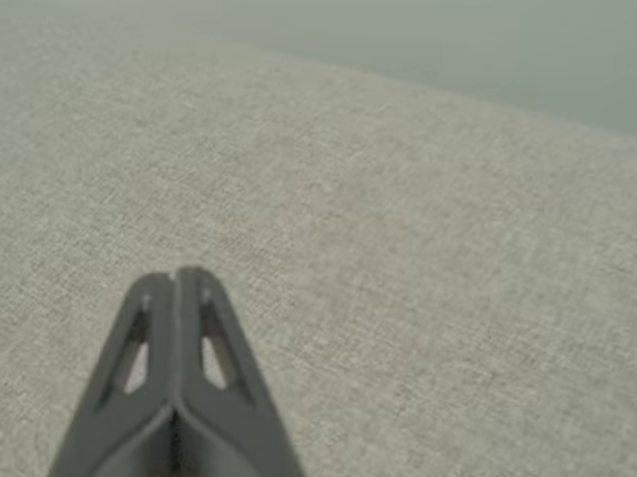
Q: From the camera, how far is the spot at pixel (x=330, y=148)?
A: ~0.306 m
Q: What's the depth of the spot at pixel (x=537, y=91) in this frame?
A: ~0.630 m
Q: The spot at pixel (x=379, y=63) and the spot at pixel (x=471, y=312): distance?
A: ~0.475 m
Q: Checking: how far is the spot at pixel (x=471, y=312) from my camera right now?
A: ~0.239 m
Q: How far from the spot at pixel (x=71, y=66) is the spot at pixel (x=57, y=393)?
A: ~0.207 m
Q: Give the depth of the spot at pixel (x=379, y=63) relative to the camera.
A: ~0.681 m
Q: I want to know how far the spot at pixel (x=537, y=91) is from the spot at pixel (x=395, y=17).
A: ~0.125 m
